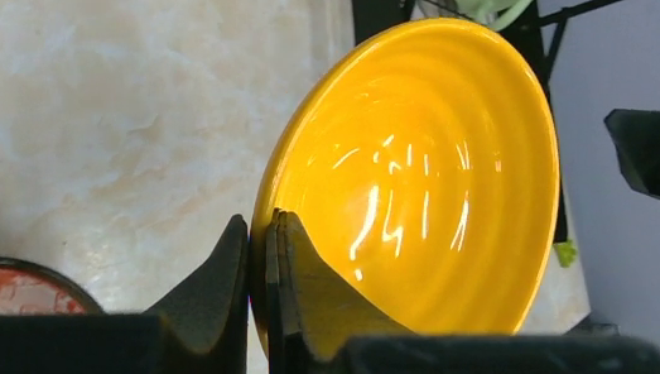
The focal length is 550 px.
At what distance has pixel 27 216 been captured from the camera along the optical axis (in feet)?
0.925

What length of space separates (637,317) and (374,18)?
0.656 metres

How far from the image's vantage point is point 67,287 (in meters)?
0.232

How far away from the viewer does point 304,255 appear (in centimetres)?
11.0

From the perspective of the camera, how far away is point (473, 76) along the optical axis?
0.596 feet

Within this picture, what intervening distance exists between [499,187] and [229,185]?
223 millimetres

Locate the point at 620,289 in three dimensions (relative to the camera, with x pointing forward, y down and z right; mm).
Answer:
(858, 149, 420)

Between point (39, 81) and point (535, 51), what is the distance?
1.795 ft

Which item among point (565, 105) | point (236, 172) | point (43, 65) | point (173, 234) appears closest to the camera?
point (43, 65)

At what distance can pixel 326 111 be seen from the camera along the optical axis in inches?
6.47

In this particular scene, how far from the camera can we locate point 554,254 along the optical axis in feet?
2.476

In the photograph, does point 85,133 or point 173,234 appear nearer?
point 85,133

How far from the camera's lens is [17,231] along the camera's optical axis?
10.93 inches

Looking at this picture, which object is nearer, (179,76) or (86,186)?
(86,186)

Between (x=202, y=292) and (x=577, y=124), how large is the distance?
86.4 cm

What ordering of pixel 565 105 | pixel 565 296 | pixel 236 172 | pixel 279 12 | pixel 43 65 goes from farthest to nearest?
pixel 565 105, pixel 565 296, pixel 279 12, pixel 236 172, pixel 43 65

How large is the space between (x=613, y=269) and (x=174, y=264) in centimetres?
73.0

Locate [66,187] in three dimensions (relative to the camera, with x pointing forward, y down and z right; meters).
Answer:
(0.299, 0.001, -0.152)

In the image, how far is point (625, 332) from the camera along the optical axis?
2.841ft

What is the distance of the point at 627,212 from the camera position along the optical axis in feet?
2.738

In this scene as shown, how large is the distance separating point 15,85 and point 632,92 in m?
0.792

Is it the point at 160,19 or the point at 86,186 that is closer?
the point at 86,186

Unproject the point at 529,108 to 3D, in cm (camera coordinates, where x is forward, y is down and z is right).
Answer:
(19.0, -2.7, 6.6)
